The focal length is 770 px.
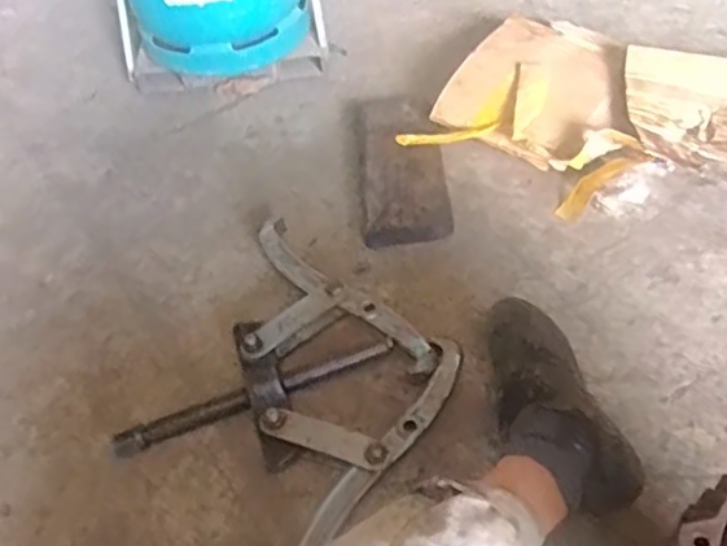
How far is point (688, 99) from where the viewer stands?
1151 mm

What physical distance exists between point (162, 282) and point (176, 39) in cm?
44.1

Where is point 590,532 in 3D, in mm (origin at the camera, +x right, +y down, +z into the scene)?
(221, 253, 741)

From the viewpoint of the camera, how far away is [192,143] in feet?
4.113

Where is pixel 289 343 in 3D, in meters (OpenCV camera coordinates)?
(-0.088, 0.084, 0.925)

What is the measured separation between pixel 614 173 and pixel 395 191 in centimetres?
30.4

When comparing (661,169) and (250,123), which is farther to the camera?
(250,123)

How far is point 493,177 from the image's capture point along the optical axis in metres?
1.119

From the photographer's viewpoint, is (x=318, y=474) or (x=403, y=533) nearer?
(x=403, y=533)

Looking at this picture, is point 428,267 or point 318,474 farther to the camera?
point 428,267

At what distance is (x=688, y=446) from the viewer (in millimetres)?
806

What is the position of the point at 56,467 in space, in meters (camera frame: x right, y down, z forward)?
(-0.348, 0.221, 0.891)

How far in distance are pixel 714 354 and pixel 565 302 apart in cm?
18.3

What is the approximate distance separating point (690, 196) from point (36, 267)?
3.055ft

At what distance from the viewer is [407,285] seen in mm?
1007

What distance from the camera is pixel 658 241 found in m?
1.009

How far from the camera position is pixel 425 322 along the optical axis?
97.7cm

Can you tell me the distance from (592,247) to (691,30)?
580 millimetres

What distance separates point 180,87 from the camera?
1.345 meters

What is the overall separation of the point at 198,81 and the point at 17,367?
58.4 centimetres

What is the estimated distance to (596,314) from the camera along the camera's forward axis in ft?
3.095

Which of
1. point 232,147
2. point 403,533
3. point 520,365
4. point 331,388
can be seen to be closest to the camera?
point 403,533

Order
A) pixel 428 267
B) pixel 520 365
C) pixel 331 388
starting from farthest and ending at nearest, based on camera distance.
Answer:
pixel 428 267, pixel 331 388, pixel 520 365
